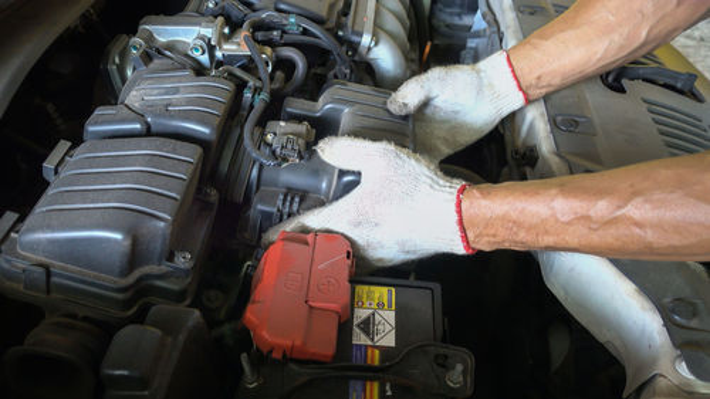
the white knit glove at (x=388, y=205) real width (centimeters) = 11.6
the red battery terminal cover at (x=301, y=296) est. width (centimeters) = 9.0
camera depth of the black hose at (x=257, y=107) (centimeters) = 59.9
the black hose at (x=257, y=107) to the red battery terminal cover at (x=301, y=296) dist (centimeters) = 21.1
